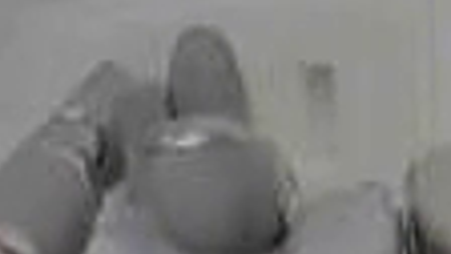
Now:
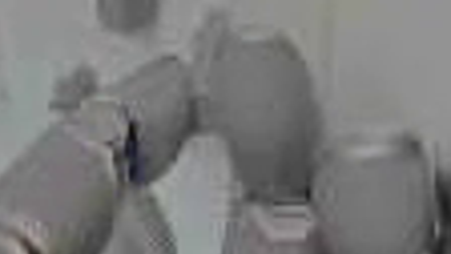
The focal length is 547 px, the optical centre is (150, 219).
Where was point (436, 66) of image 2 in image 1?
out of view
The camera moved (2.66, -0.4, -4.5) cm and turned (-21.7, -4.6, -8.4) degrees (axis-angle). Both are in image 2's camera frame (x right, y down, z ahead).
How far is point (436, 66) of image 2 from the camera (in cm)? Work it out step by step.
Same point in image 1: out of view, so can't triangulate
Depth ≈ 12.6 cm
